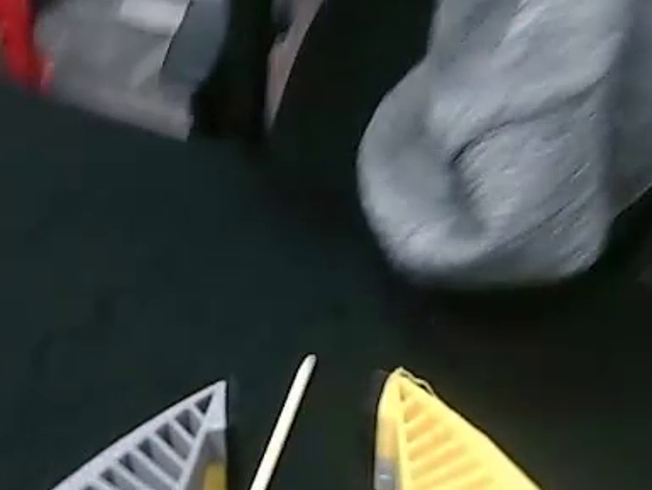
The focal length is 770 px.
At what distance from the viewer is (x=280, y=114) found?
606 mm

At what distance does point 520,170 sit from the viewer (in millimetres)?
380

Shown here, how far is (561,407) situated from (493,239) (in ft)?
0.35

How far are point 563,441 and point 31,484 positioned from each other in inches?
10.39

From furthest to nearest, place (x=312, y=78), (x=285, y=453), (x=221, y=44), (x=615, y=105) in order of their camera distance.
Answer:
(x=221, y=44), (x=312, y=78), (x=615, y=105), (x=285, y=453)

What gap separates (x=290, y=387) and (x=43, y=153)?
0.758ft

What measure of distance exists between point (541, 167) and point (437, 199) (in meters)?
0.06

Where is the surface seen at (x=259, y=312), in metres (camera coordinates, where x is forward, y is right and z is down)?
(0.427, -0.037, 0.038)

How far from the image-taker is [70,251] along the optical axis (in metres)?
0.43

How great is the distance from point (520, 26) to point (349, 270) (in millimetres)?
170

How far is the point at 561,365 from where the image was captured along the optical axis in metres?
0.45

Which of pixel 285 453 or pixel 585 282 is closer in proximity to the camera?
pixel 285 453

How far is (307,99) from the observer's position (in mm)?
580

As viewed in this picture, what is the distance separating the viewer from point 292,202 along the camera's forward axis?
0.50 metres

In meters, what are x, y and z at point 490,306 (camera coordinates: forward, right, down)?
(0.471, 0.099, 0.037)

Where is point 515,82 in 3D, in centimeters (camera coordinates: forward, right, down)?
(37.5, 9.0, -7.7)

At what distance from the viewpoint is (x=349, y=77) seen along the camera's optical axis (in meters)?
0.54

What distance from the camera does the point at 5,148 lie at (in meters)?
0.49

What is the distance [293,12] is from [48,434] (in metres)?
0.33

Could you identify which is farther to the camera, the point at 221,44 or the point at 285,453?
the point at 221,44

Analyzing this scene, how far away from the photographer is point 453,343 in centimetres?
44.1

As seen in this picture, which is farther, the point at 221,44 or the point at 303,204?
the point at 221,44

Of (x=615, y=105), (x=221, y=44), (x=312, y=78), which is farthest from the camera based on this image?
(x=221, y=44)
